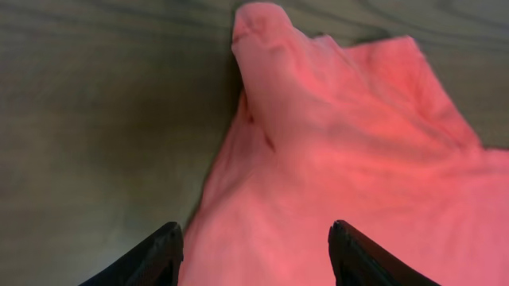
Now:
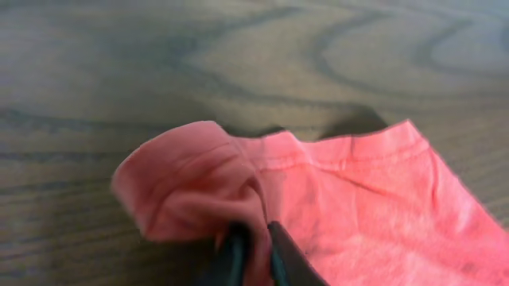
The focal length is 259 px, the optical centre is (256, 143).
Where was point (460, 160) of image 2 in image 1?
[453, 82]
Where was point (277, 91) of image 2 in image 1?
[327, 9]
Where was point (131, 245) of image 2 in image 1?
[237, 80]
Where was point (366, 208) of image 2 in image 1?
[374, 94]
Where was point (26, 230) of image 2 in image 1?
[187, 60]
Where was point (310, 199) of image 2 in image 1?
[339, 79]
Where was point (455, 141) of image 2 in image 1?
[452, 68]
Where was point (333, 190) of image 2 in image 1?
[355, 78]
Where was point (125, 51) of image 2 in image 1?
out of view
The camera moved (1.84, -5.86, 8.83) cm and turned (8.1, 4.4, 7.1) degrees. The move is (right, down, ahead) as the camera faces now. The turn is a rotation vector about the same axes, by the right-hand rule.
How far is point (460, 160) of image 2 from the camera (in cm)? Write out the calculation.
Match in image 1: (453, 82)
Lens distortion: small
Without the rotation = (453, 82) rotated by (-8.1, -4.4, -7.1) degrees = (412, 101)
Shift in y = 101 - 160 = -59 px
Pixels from centre = 101 - 143 = -42 px
Depth = (focal length × move down - pixels from centre × move ahead) / shift = (259 × (-5.86) - (-42) × 8.83) / (-59) = (-1517.74 - (-370.86)) / (-59) = -1146.88 / (-59) = 19.4 cm
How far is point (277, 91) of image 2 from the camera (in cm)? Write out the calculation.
Match in image 1: (327, 9)
Lens distortion: small
Without the rotation = (327, 9) rotated by (-8.1, -4.4, -7.1) degrees = (289, 48)
Shift in y = 48 - 91 = -43 px
Pixels from centre = 48 - 143 = -95 px
Depth = (focal length × move down - pixels from centre × move ahead) / shift = (259 × (-5.86) - (-95) × 8.83) / (-43) = (-1517.74 - (-838.85)) / (-43) = -678.89 / (-43) = 15.8 cm
